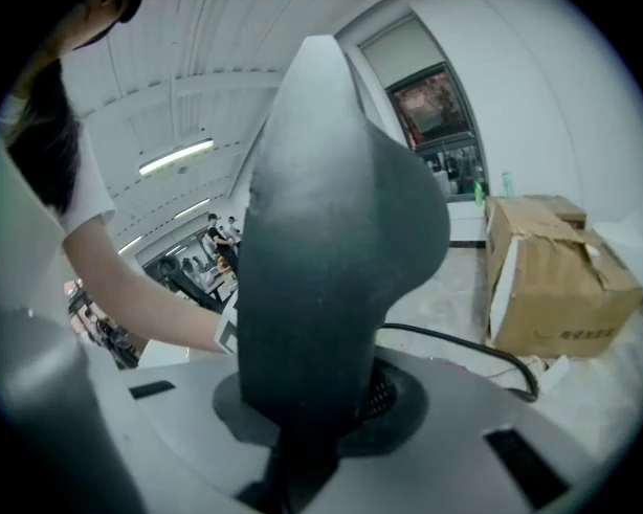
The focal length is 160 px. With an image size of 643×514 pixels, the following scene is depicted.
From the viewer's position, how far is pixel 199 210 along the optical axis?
4.381 m

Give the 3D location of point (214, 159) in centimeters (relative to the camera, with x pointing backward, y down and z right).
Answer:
(-261.3, -201.4, -222.4)

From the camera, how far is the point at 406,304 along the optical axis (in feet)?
3.660

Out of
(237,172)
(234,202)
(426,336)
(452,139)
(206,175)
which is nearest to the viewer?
(426,336)

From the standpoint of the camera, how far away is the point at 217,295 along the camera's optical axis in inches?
66.18

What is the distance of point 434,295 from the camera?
1.048m

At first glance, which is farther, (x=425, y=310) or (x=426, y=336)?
(x=425, y=310)

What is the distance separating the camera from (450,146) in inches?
44.00

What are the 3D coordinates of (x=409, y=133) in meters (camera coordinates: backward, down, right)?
(-1.337, -1.369, 0.965)

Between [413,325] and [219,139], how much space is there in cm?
399.1

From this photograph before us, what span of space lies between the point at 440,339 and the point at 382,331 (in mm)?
384

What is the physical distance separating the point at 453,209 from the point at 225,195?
612.2cm

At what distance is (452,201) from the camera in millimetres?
1405

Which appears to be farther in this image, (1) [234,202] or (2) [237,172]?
(1) [234,202]

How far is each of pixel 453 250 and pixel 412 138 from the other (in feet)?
4.303

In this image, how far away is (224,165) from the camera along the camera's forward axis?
11.148 feet

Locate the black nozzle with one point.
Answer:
(327,225)

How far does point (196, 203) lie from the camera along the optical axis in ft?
13.122
